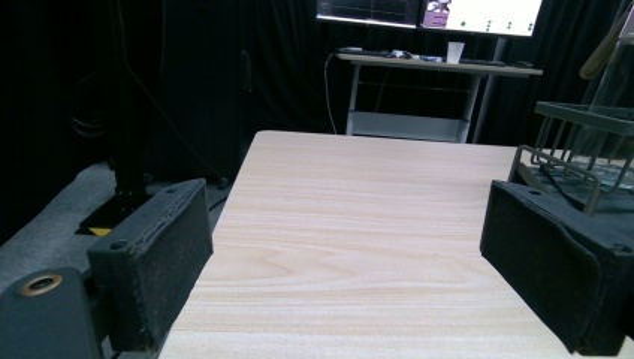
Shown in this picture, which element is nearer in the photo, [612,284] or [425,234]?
[612,284]

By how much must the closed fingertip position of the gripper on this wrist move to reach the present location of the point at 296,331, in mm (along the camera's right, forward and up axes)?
(-20, 53, -70)

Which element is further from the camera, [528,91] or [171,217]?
[528,91]

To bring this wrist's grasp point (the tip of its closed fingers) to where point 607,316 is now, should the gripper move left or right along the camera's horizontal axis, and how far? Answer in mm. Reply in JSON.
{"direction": "right", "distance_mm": 47}

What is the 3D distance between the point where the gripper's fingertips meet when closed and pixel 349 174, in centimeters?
26.7

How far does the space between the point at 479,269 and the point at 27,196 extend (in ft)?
4.679

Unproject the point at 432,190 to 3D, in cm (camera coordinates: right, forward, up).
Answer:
(12.6, 35.3, -1.2)

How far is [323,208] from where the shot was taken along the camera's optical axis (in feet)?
0.962

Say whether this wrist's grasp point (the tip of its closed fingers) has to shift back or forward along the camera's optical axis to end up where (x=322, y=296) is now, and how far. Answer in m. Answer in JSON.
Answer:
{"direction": "forward", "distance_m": 0.077}

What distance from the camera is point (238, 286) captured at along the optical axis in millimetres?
194

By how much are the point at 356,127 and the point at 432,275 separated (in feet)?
6.333

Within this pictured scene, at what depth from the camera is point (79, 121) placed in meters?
1.270

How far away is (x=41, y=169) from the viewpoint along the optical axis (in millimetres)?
1147

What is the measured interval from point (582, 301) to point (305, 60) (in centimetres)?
228.1

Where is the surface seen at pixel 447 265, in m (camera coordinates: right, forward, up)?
(0.092, 0.228, -0.060)

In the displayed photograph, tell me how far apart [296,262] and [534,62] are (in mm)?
2542

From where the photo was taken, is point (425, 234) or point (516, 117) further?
point (516, 117)

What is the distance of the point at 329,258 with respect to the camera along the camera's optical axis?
0.742 ft

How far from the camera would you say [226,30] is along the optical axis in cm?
146.0

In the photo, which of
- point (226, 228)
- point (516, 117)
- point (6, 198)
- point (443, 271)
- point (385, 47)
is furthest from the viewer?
point (516, 117)

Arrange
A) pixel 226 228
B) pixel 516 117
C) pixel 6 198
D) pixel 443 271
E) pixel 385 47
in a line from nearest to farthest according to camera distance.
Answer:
1. pixel 443 271
2. pixel 226 228
3. pixel 6 198
4. pixel 385 47
5. pixel 516 117

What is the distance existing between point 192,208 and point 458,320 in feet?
0.539

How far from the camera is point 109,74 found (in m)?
1.196

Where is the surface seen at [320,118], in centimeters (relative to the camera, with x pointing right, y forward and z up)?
(2.8, 232.2, 43.5)

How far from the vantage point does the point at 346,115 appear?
2305 millimetres

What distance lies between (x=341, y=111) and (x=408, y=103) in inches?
18.35

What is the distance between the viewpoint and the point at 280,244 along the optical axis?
0.778 feet
